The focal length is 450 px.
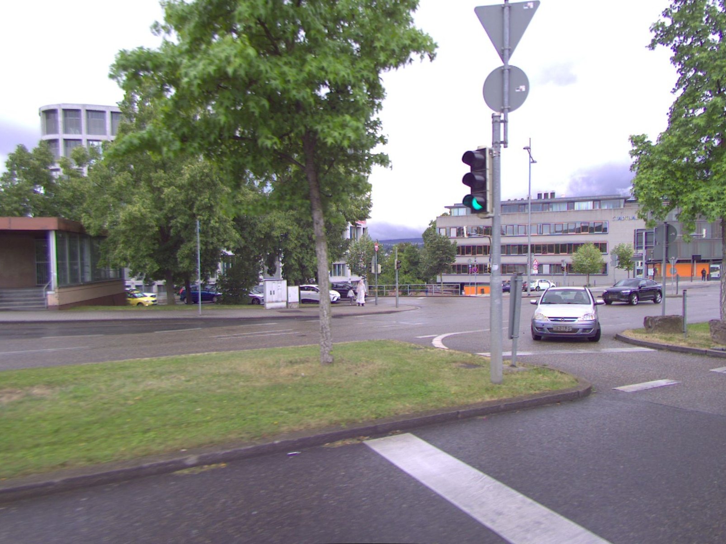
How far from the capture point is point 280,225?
23912 millimetres

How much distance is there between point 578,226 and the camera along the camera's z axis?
72.4 metres

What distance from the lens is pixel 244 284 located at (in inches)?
1165

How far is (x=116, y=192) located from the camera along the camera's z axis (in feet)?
68.5

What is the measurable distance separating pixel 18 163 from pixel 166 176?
17.0 meters

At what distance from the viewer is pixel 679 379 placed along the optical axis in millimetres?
6668

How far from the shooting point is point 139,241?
1958cm

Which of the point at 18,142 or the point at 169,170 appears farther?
the point at 18,142

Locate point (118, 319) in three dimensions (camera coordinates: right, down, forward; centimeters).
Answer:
(-936, 176, 1732)

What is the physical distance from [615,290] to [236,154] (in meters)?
28.8

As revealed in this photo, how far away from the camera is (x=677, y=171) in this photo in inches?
446

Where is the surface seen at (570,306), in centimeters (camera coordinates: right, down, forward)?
(538, 85, 1144)

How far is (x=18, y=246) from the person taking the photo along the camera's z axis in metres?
22.8

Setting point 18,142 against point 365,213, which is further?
point 18,142

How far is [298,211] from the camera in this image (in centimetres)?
678

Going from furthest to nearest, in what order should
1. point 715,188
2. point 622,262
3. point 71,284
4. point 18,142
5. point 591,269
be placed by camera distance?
point 591,269
point 622,262
point 18,142
point 71,284
point 715,188

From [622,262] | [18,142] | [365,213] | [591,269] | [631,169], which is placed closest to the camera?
[631,169]

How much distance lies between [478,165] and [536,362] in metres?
3.46

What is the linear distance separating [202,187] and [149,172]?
10.6 feet

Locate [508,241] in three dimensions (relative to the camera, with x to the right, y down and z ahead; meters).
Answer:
(25.13, -4.96, 76.66)

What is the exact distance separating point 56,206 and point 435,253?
100ft

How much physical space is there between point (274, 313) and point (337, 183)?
14389 millimetres

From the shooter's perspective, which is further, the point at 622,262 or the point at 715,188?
the point at 622,262
